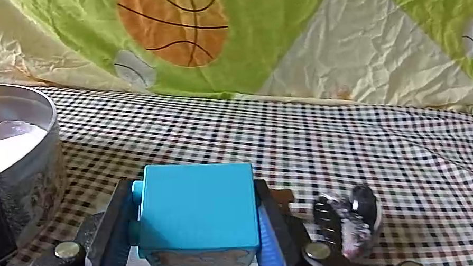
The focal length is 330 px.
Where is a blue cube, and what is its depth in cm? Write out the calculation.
Pixel: (199, 225)
Edge pixels: (138, 220), (257, 218)
Apparent size = √((257 − 138)² + (220 − 218)²) = 119 px
Real size ≈ 3.7 cm
Depth = focal length × real size ÷ apparent size = 330 × 3.7 ÷ 119 = 10.3 cm
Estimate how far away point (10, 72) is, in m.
0.524
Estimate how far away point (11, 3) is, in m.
0.469
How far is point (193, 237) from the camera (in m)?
0.093
